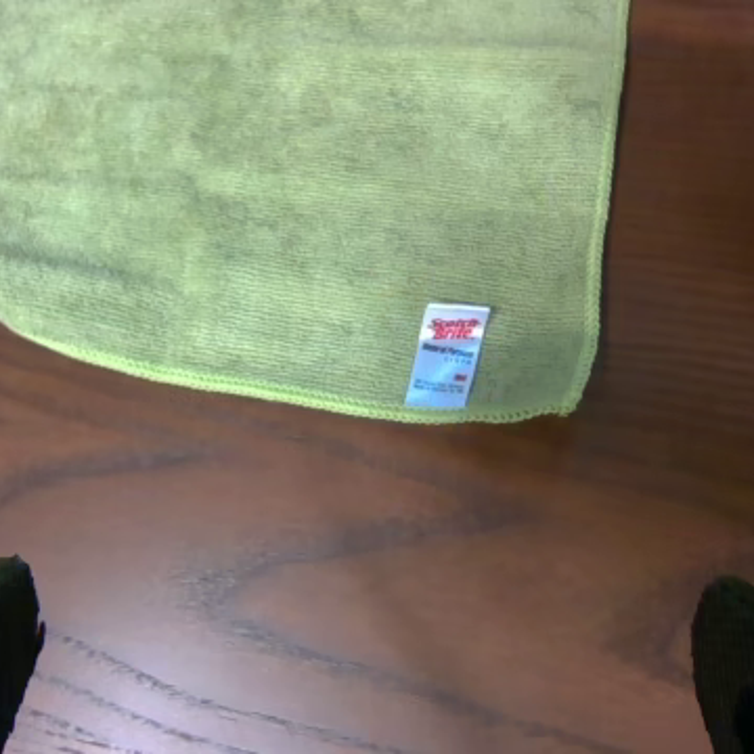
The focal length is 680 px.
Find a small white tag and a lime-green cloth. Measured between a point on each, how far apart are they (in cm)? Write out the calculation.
Small white tag: pixel (455, 321), depth ≈ 22.9 cm
Lime-green cloth: pixel (197, 179), depth ≈ 25.3 cm
Difference in the image plane ≈ 10.8 cm
Depth difference = 25.3 - 22.9 = 2.4 cm
Straight-line distance = sqrt(difference in the image plane^2 + depth difference^2) = sqrt(10.8^2 + 2.4^2) = 11.1 cm
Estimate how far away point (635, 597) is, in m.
0.210
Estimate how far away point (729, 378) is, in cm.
22.1
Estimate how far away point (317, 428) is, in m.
0.233
